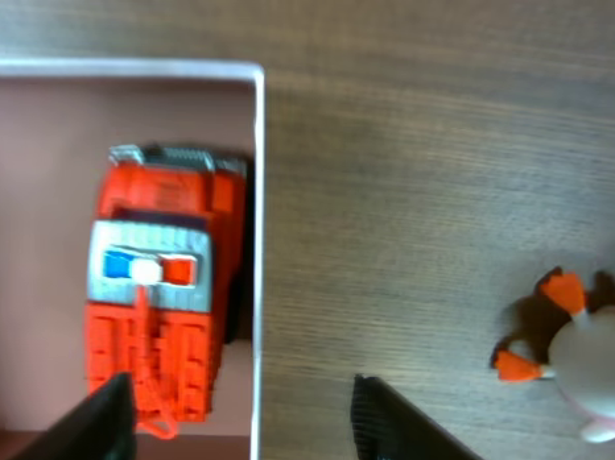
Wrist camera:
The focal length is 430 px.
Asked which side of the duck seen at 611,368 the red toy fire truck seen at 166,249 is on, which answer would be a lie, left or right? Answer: right
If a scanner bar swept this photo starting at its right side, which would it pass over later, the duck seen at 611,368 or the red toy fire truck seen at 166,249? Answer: the red toy fire truck
